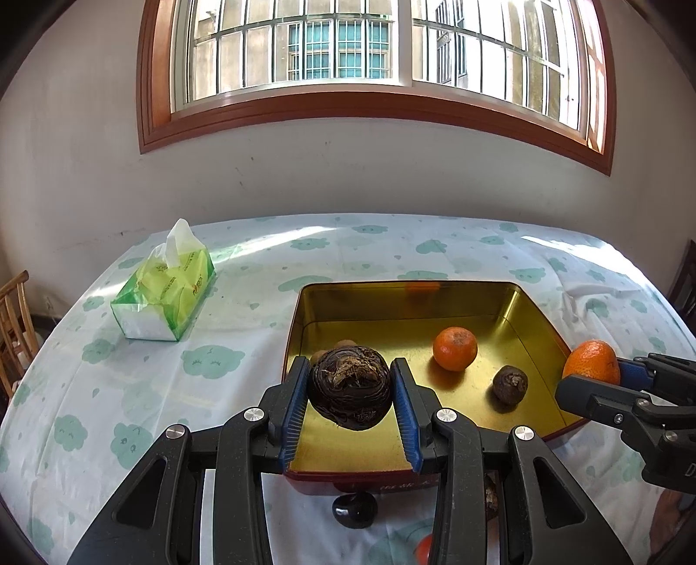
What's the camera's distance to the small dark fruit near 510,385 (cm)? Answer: About 18.7 cm from the camera.
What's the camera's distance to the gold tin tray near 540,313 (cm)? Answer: About 21.6 cm from the camera.
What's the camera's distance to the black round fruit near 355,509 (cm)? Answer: About 11.9 cm from the camera.
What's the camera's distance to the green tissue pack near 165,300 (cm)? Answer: About 23.5 cm from the camera.
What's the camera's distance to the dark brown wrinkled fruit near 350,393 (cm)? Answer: About 10.0 cm from the camera.
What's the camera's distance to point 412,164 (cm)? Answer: About 60.2 cm from the camera.
